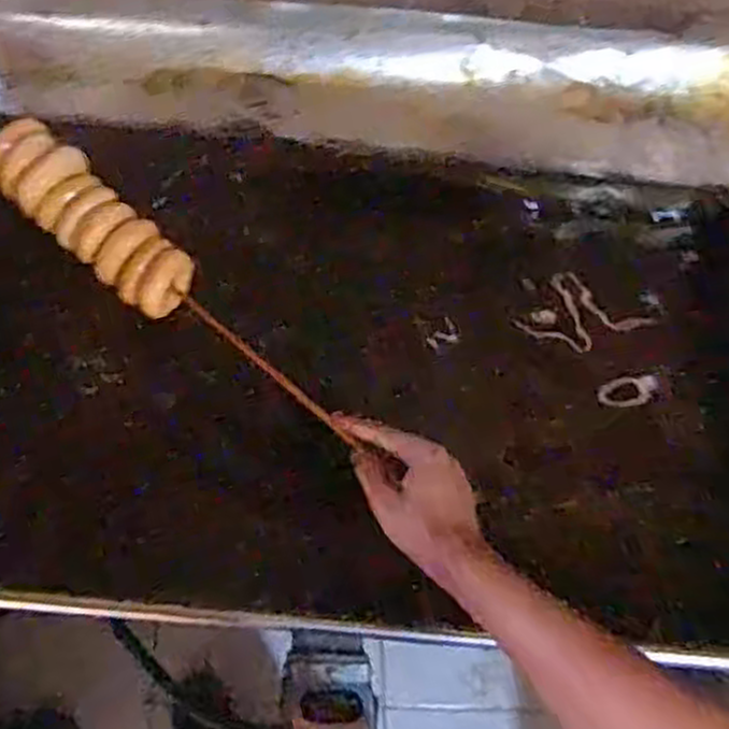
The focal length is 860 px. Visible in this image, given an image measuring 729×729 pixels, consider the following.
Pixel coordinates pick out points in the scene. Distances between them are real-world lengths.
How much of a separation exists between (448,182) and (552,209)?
11.4cm

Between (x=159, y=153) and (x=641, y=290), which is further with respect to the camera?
(x=641, y=290)

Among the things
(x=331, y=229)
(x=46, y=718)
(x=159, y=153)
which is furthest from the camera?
(x=46, y=718)

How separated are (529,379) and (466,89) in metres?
0.33

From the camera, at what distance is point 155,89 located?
2.795 ft

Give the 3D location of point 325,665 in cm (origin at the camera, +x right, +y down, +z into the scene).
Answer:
(-4.9, 31.9, 96.7)

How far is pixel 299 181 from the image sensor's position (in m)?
0.93

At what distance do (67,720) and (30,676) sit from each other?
3.97 inches

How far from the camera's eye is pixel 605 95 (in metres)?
0.95

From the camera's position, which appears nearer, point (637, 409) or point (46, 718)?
point (637, 409)

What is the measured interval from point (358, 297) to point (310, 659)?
0.40 meters

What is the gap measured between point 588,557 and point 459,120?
0.50 m

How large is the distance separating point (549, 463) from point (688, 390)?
6.47 inches

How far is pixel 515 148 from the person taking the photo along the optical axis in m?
0.97

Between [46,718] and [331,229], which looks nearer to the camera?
[331,229]

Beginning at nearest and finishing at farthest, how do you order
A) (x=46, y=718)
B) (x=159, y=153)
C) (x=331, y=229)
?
(x=159, y=153)
(x=331, y=229)
(x=46, y=718)

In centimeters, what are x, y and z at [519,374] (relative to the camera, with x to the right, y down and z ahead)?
(16.8, 0.7, 101.9)

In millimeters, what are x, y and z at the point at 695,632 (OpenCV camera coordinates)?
(321, 262, 967)

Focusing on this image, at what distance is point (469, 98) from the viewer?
938 mm

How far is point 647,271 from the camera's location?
3.168ft

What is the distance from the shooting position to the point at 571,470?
3.325 feet

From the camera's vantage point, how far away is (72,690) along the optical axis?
4.895 ft

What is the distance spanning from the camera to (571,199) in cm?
96.4
